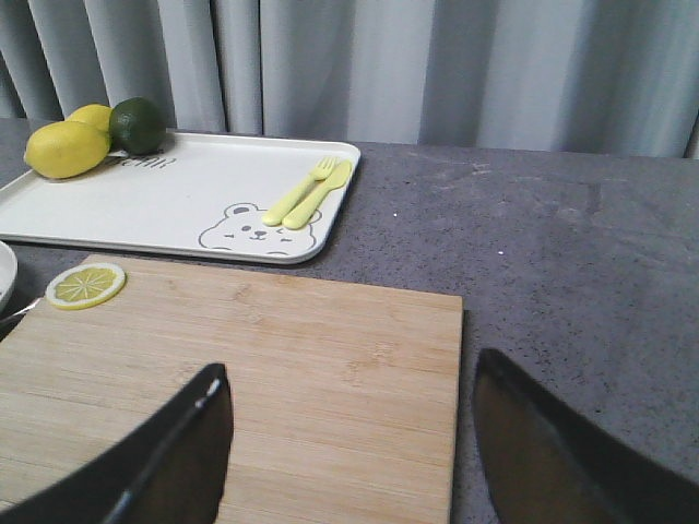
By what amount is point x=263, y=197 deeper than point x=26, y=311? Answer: about 16.6 centimeters
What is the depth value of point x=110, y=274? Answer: about 44.6 centimeters
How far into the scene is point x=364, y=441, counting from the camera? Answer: about 30.9 centimeters
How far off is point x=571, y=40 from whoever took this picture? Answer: about 62.9 centimeters
